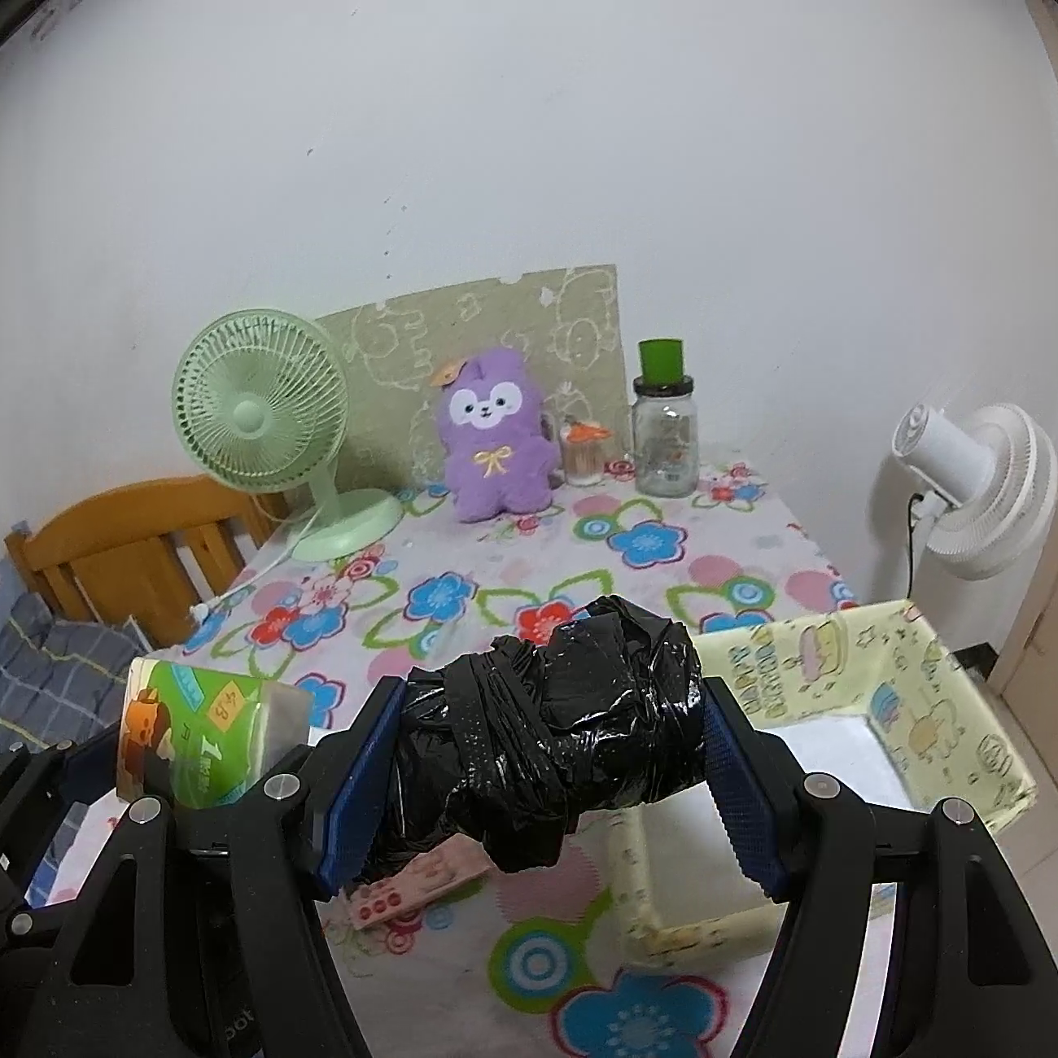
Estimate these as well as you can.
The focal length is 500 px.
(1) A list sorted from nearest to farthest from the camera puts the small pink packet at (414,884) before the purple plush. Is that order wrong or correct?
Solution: correct
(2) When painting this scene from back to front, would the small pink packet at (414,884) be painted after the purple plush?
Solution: yes
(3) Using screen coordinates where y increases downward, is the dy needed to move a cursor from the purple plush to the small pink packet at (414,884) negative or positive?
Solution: positive
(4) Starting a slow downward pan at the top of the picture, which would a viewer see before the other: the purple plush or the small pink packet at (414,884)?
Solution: the purple plush
